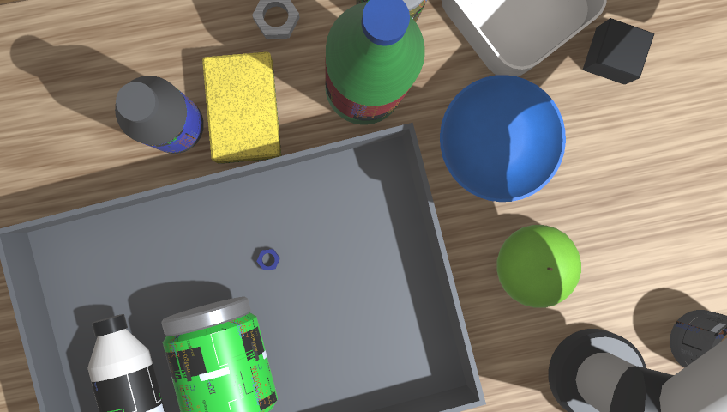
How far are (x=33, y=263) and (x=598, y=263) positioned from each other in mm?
546

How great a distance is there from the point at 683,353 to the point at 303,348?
361 millimetres

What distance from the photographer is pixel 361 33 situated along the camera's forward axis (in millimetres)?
588

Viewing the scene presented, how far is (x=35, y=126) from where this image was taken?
841 millimetres

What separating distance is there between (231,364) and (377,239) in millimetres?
189

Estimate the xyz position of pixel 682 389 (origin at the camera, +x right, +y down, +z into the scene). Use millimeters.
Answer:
(220, 126, 604)

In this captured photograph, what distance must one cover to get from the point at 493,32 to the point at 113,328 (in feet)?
1.499

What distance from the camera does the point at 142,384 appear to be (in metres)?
0.793

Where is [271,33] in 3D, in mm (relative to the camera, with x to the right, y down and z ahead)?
(-87, -164, 832)

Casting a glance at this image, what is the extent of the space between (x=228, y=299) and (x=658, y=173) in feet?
1.439

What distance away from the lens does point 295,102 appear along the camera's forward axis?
853 mm

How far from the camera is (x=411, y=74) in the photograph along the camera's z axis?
660 millimetres

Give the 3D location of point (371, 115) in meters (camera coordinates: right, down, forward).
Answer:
(0.007, -0.080, 0.773)

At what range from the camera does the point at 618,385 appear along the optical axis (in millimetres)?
690

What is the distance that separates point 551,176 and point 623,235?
3.97 inches

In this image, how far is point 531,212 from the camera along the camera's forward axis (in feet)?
2.830

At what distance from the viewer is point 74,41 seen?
844 millimetres

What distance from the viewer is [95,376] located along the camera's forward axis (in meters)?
0.789

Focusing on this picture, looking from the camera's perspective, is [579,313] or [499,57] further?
[579,313]
